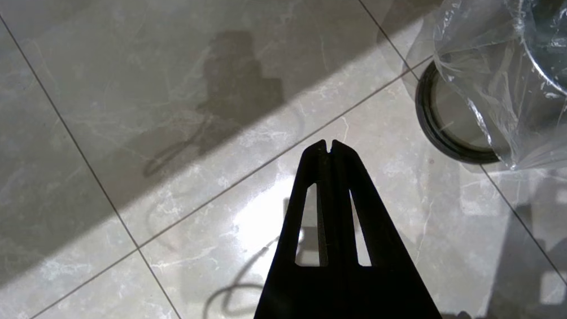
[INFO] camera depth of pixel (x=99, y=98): 748 millimetres
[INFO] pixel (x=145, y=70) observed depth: 756 millimetres
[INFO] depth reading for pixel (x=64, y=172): 726 millimetres
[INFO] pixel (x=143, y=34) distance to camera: 771 millimetres
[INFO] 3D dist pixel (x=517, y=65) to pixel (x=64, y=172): 775 millimetres
